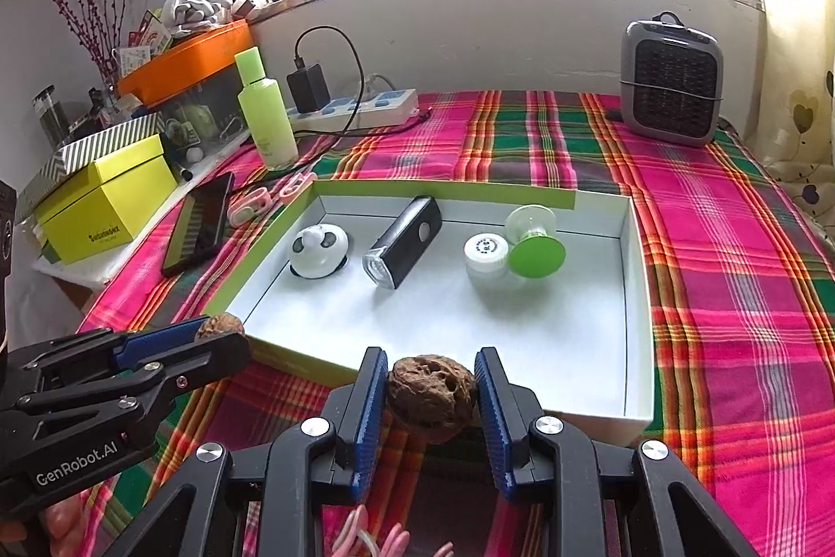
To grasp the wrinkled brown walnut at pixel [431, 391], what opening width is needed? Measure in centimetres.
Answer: Approximately 2.7 cm.
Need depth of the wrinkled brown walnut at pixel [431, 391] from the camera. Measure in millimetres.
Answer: Approximately 101 mm.
